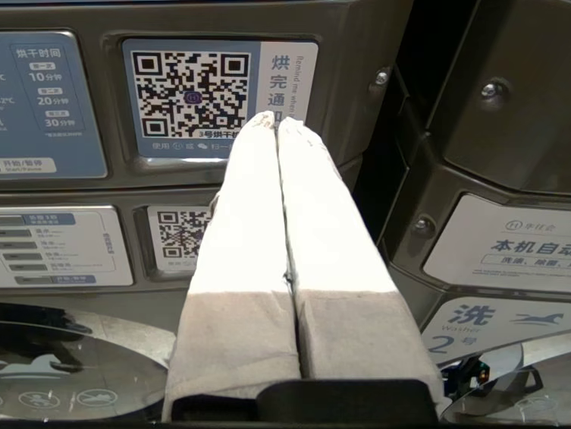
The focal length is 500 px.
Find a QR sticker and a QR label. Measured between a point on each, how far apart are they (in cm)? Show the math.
QR sticker: pixel (190, 82), depth ≈ 26.4 cm
QR label: pixel (177, 222), depth ≈ 35.5 cm
Gap in the image plane ≈ 8.6 cm
Depth gap = 35.5 − 26.4 = 9.1 cm
Total distance = √(gap in the image plane² + depth gap²) = √(8.6² + 9.1²) = 12.5 cm
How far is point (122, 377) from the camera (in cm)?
61.2
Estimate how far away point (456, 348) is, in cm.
50.7
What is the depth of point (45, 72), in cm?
24.9
